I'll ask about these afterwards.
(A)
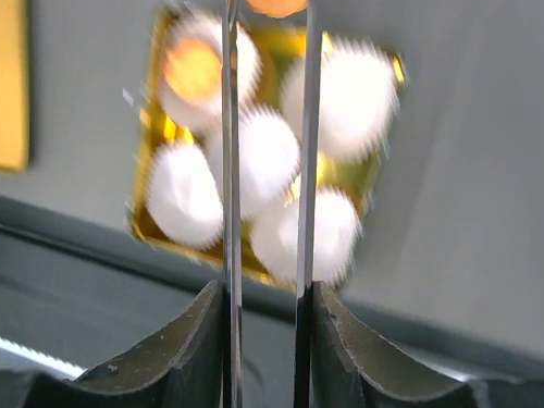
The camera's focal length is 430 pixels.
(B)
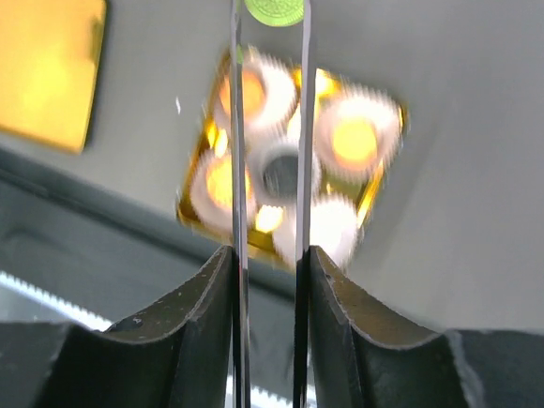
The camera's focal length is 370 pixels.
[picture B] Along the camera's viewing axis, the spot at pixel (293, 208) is 0.354 meters out.
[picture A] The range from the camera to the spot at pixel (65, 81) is 0.379 meters.
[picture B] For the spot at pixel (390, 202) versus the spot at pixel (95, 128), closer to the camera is the spot at pixel (390, 202).
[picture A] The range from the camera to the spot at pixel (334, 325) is 0.098 meters.
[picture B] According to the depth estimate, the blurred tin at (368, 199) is 0.341 meters from the camera.
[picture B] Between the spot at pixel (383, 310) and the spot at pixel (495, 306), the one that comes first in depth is the spot at pixel (383, 310).
